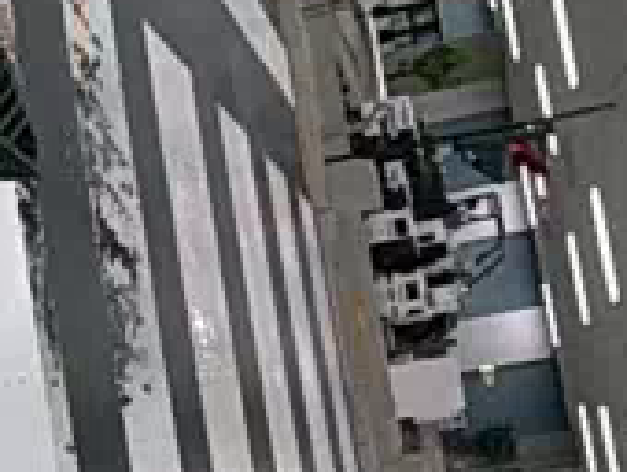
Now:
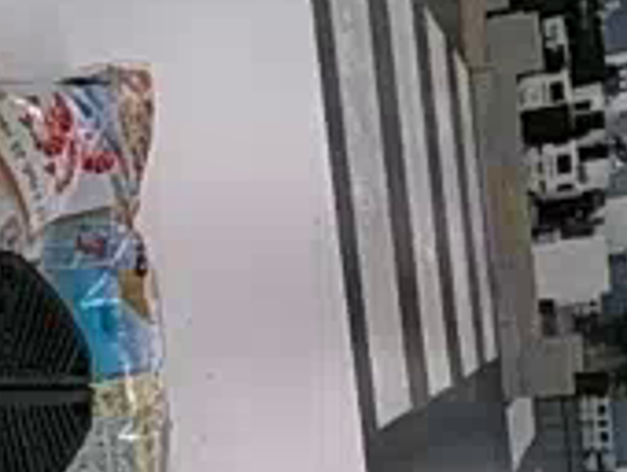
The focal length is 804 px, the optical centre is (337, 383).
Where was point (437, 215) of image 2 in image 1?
[285, 344]
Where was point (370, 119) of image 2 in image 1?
[210, 258]
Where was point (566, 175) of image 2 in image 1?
[415, 300]
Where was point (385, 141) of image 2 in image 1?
[226, 278]
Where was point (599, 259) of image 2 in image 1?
[452, 378]
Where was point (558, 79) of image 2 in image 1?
[401, 215]
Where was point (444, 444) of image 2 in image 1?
out of view
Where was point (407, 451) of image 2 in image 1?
out of view
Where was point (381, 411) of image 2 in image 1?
out of view
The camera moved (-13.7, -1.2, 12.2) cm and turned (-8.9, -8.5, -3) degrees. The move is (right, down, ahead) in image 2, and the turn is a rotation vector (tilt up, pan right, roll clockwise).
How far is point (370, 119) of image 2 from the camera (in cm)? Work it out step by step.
Match in image 1: (210, 258)
Lens distortion: small
Corrected for the turn = (210, 258) rotated by (8.9, 8.5, 3) degrees = (338, 124)
Shift in x = 338 - 370 = -32 px
Pixels from centre = 338 - 337 = 1 px
Depth = (focal length * move right - pixels from centre * move ahead) / shift = (804 * (-13.7) - 1 * 12.2) / (-32) = (-11014.8 - 12.2) / (-32) = -11027 / (-32) = 344.6 cm
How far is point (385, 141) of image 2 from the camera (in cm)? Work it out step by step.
Match in image 1: (226, 278)
Lens distortion: small
Corrected for the turn = (226, 278) rotated by (8.9, 8.5, 3) degrees = (354, 146)
Shift in x = 354 - 385 = -31 px
Pixels from centre = 354 - 337 = 17 px
Depth = (focal length * move right - pixels from centre * move ahead) / shift = (804 * (-13.7) - 17 * 12.2) / (-31) = (-11014.8 - 207.4) / (-31) = -11222.2 / (-31) = 362.0 cm
